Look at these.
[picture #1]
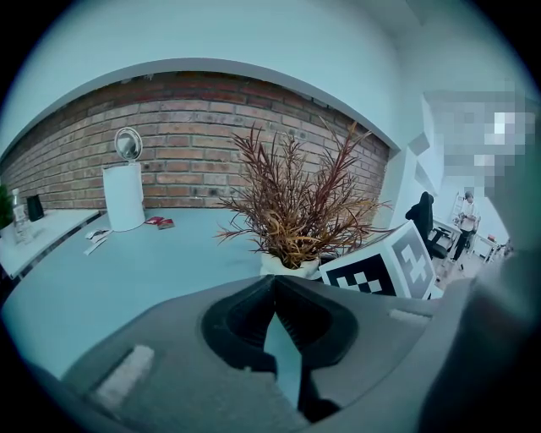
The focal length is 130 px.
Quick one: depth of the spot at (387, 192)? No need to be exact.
Depth: 99 cm.
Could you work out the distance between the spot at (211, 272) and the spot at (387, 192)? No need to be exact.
I'd say 152 cm.
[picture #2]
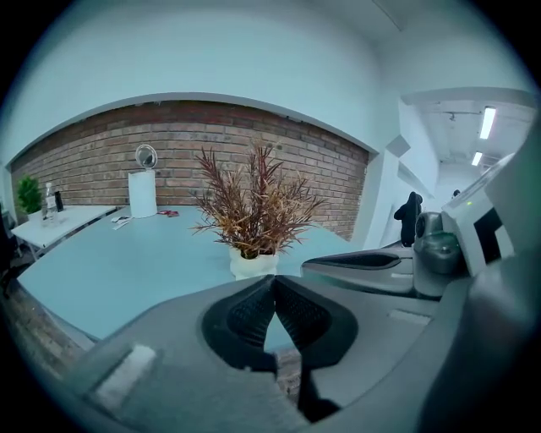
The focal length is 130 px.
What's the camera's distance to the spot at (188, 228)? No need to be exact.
About 45 cm from the camera.
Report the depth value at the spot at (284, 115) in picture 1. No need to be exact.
Looks like 56 cm.
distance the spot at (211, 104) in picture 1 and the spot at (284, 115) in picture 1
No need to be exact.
About 36 cm, straight-line.
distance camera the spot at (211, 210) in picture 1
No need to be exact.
It's about 59 cm away.
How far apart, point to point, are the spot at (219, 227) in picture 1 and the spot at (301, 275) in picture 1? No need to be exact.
Close to 35 cm.
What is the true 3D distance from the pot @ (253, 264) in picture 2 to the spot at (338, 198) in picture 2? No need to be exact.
Looks like 116 cm.
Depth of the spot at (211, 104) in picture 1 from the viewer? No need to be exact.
Looks like 44 cm.
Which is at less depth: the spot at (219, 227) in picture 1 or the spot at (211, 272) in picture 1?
The spot at (211, 272) in picture 1 is in front.
